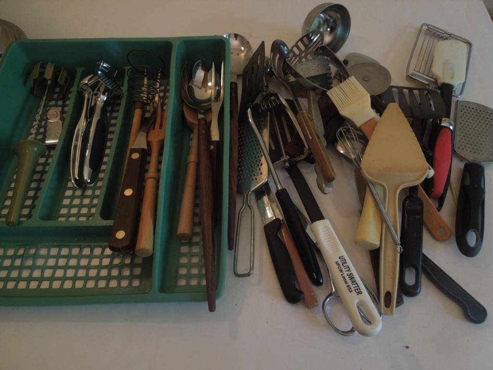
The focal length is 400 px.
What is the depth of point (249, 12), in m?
0.69
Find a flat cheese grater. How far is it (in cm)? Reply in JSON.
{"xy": [249, 176], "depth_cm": 49.7}
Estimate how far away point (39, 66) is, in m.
0.55
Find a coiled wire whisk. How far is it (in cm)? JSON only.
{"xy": [357, 158], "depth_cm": 50.4}
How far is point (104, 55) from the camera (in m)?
0.56
